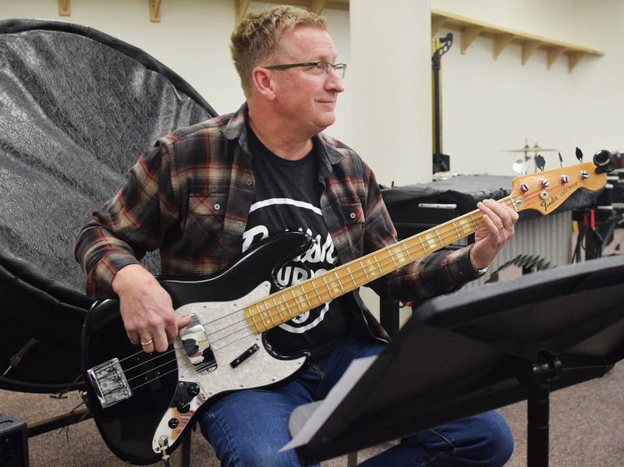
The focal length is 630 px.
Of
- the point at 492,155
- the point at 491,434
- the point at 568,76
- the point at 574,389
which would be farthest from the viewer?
the point at 568,76

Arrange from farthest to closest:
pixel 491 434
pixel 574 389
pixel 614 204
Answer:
1. pixel 614 204
2. pixel 574 389
3. pixel 491 434

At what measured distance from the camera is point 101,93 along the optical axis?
2113 millimetres

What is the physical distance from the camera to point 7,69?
1.95 meters

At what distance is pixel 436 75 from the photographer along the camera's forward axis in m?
3.56

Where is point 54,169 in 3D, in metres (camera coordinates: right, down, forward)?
(-0.78, -0.19, 1.90)

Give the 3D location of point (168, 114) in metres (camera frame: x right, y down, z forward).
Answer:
(-0.51, -0.42, 2.22)

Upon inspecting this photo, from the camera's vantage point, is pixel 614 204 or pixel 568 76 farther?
pixel 568 76

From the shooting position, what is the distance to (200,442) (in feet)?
8.03

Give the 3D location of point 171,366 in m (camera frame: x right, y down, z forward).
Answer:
(-0.32, 0.30, 1.42)

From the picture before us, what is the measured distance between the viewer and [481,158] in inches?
336

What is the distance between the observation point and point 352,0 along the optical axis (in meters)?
2.99

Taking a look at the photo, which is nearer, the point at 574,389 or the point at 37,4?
the point at 574,389

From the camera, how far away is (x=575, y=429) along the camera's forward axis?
256cm

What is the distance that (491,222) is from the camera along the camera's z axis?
61.7 inches

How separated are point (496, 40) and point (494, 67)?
0.35 m

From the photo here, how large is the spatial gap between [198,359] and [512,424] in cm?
169

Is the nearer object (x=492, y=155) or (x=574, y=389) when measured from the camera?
(x=574, y=389)

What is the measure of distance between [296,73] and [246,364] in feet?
2.51

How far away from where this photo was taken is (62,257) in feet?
5.70

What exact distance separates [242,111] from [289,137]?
6.0 inches

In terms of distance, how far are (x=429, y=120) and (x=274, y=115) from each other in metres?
1.53

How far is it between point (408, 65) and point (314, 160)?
55.1 inches
